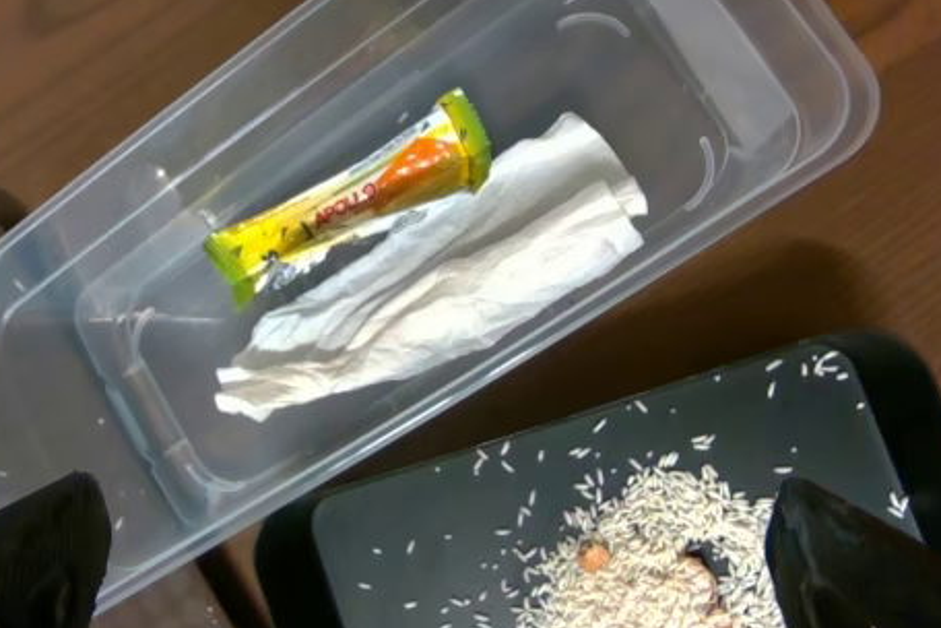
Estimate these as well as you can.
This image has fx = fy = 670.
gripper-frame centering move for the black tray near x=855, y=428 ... 17.1 centimeters to the right / 9.1 centimeters down
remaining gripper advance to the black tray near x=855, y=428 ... 15.1 centimeters
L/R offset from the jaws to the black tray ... 17.1 centimeters to the right
